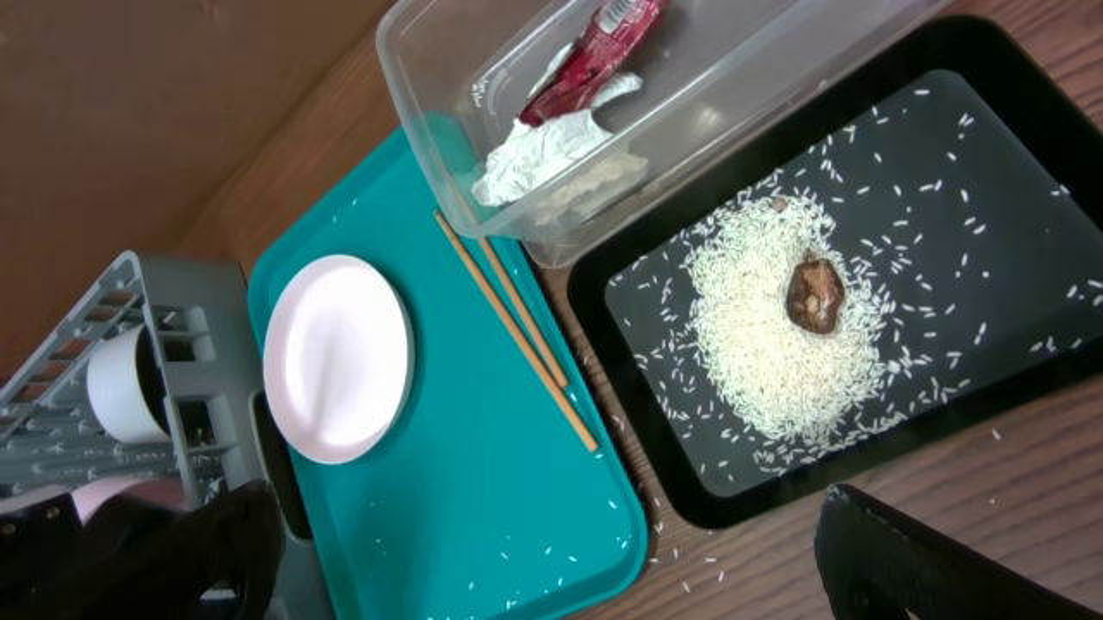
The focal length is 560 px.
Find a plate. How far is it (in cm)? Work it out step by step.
Pixel: (338, 341)
Opposite edges: (338, 255), (338, 462)
Size in pixels = 462 - 255 = 207 px
True size: about 18.4 cm
Depth = focal length * true size / size in pixels = 560 * 18.4 / 207 = 49.8 cm
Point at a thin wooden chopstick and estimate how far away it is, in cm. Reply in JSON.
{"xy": [588, 441], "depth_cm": 39.3}
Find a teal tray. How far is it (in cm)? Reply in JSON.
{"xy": [476, 522], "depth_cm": 43.4}
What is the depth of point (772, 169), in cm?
35.4
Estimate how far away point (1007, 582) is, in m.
0.061
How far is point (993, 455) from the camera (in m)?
0.289
